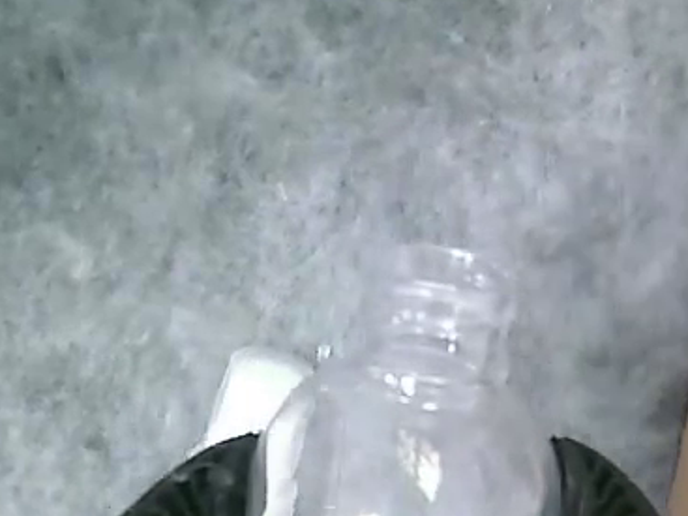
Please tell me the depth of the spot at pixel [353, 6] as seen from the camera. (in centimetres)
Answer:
15.6
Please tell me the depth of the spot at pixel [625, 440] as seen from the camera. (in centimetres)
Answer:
18.2
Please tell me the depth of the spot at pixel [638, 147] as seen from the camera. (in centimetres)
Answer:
16.3
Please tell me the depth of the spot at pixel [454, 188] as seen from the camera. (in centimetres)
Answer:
16.6
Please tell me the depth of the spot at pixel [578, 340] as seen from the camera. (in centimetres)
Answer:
17.5
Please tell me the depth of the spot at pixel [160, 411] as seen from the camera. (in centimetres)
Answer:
18.1
